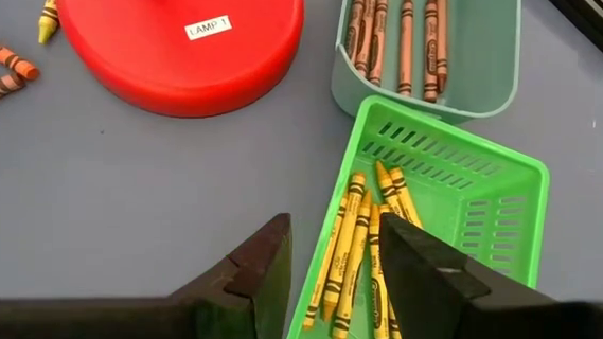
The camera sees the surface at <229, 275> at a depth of 6.6 cm.
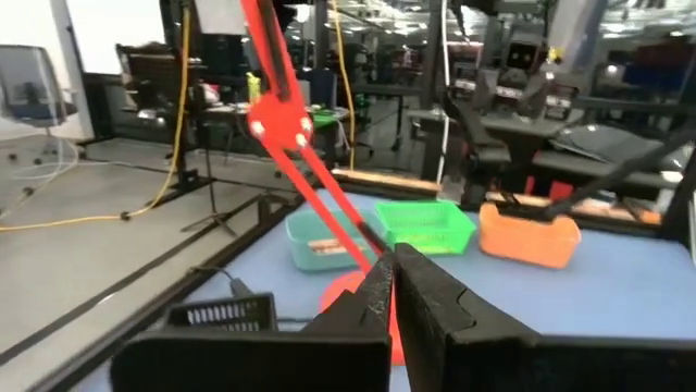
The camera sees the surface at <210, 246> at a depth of 208.6 cm.
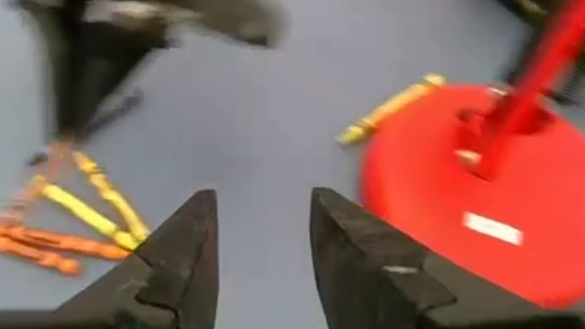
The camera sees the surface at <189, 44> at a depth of 37.3 cm.
